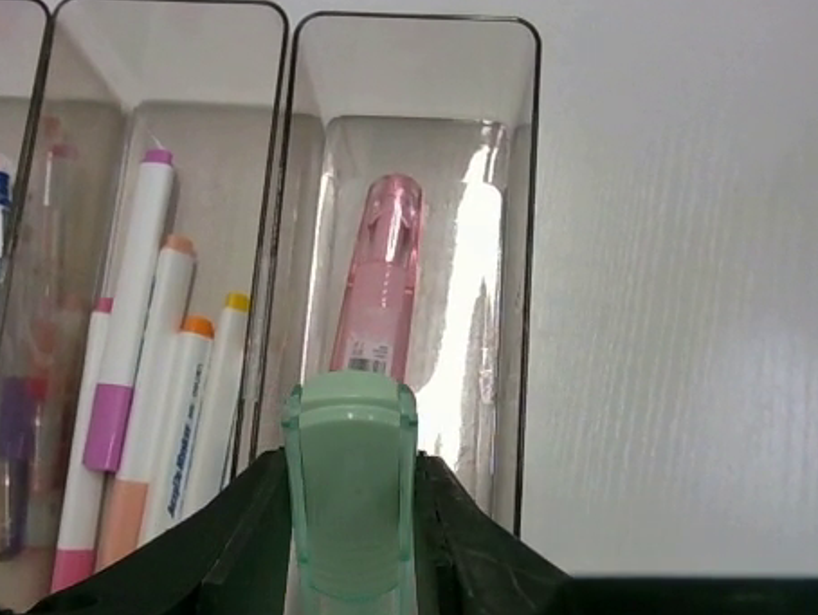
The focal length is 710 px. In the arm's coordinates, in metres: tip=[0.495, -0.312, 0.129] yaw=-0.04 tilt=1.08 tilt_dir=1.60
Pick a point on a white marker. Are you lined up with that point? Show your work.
White marker: at (154, 177)
Going straight down, the gripper lands at: (347, 473)
Gap right in the picture ≈ -0.088 m
Gap up in the picture ≈ 0.120 m
Picture right, in the arm's axes = (cos(yaw), sin(yaw)) = (cos(-0.04), sin(-0.04)) = (0.999, -0.040)
Picture up, in the arm's axes = (-sin(yaw), cos(yaw)) = (0.040, 0.999)
Move = gap right · picture right + gap up · picture up = -0.088 · (0.999, -0.040) + 0.120 · (0.040, 0.999) = (-0.083, 0.123) m
Target = tip + move = (0.495, -0.312) + (-0.083, 0.123) = (0.412, -0.189) m
Length of the move = √((-0.083)² + 0.123²) = 0.148 m
Lined up (within 0.02 m)? 0.148 ≥ 0.02, so no
